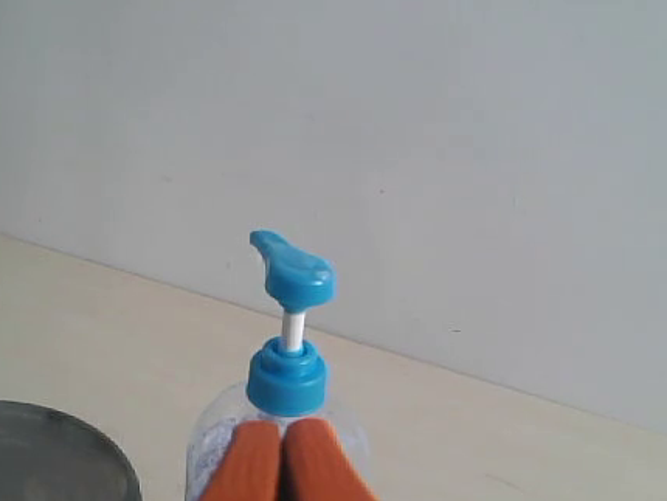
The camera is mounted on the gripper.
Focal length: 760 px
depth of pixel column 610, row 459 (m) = 0.657
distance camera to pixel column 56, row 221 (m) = 0.880
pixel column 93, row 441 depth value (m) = 0.574
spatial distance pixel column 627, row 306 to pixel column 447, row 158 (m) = 0.195
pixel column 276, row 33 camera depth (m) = 0.695
